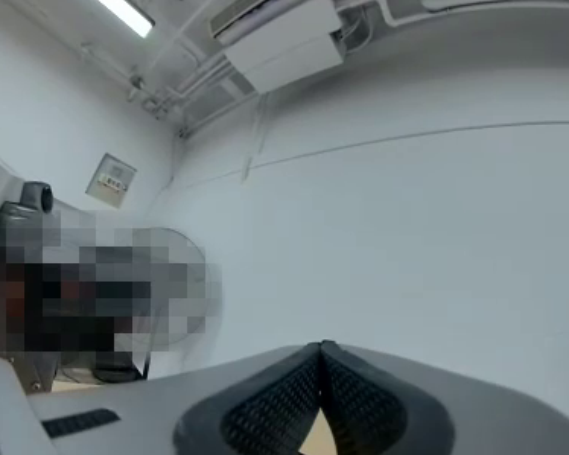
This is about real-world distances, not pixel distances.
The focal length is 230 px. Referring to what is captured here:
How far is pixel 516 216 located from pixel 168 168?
3.453 metres

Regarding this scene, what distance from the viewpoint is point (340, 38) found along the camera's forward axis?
4.249 feet

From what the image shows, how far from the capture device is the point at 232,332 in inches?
51.60

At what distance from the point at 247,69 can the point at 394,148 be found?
138.4cm

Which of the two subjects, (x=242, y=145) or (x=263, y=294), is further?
(x=242, y=145)

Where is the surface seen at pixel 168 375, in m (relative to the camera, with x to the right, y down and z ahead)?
(-0.944, 1.133, 1.568)

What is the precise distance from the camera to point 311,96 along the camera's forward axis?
1.787 meters

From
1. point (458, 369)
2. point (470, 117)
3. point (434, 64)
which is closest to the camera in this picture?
point (458, 369)

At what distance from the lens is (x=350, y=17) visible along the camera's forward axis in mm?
1240

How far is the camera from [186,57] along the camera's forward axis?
192.7 centimetres

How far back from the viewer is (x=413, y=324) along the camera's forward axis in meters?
0.740

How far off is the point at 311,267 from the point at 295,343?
37.7cm

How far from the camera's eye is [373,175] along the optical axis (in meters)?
1.110

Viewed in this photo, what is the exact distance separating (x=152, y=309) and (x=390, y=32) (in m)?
2.665

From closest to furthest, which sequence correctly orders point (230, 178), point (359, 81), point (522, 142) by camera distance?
point (522, 142) → point (359, 81) → point (230, 178)

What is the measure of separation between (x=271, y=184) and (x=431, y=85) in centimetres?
122.6

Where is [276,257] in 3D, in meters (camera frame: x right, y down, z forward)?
(-0.049, 0.173, 1.307)

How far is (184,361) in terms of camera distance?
1486 mm

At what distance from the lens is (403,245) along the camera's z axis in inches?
34.56

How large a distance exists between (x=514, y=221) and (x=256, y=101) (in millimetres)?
2425

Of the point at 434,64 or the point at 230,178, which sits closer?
the point at 434,64

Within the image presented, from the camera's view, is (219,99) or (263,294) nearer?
(263,294)

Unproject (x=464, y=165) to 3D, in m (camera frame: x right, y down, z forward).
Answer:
(0.796, -0.287, 0.817)
